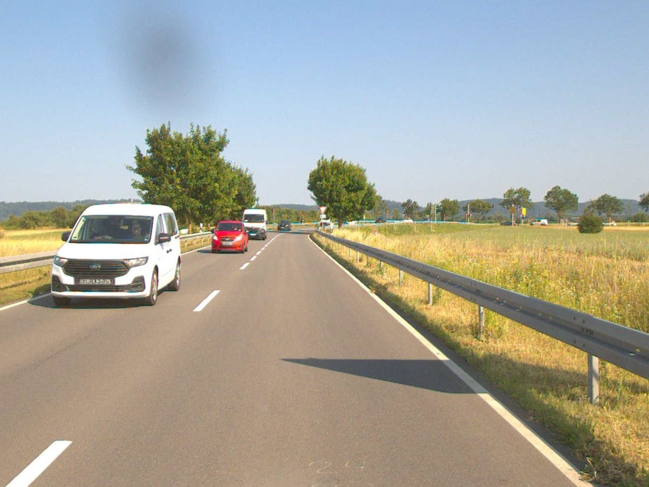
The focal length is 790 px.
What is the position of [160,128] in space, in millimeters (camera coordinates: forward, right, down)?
(66605, -13891, -9283)

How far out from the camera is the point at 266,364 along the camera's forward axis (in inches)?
338

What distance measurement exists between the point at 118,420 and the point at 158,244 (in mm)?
9417

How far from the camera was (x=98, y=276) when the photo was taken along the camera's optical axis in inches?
571

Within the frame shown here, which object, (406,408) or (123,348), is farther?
(123,348)

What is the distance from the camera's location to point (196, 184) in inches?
2657

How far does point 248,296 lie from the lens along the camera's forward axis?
16156mm

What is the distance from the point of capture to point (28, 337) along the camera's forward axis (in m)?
10.4

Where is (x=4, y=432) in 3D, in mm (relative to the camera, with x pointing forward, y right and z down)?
(5783, -2344, 1321)

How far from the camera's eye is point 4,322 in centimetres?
1191

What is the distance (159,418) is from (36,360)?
10.1 ft

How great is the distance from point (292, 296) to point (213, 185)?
173ft

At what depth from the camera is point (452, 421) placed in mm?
6199

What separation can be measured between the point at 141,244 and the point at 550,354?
8587mm

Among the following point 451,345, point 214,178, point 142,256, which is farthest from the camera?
point 214,178

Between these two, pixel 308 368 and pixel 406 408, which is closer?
pixel 406 408

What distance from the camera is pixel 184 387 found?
7.43 m

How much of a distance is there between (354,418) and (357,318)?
248 inches

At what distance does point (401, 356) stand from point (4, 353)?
4608 millimetres

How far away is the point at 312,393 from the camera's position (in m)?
7.16

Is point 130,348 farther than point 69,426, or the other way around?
point 130,348

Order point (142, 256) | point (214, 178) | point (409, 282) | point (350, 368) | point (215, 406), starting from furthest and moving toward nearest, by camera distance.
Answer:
point (214, 178) > point (409, 282) > point (142, 256) > point (350, 368) > point (215, 406)

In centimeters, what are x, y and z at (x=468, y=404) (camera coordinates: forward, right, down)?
(681, 123, 131)
